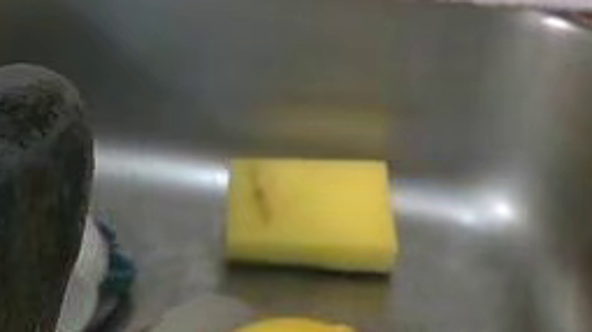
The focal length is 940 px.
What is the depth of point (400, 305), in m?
0.503
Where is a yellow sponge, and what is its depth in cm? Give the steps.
Pixel: (298, 210)
Edge pixels: (227, 210), (390, 217)
Size in the image = √((390 − 227)² + (217 − 210)²) = 163 px
Actual size ≈ 9.0 cm
Depth = focal length × actual size ÷ size in the image = 940 × 9.0 ÷ 163 = 51.9 cm
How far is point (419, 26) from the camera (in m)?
0.513
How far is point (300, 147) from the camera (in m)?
0.554
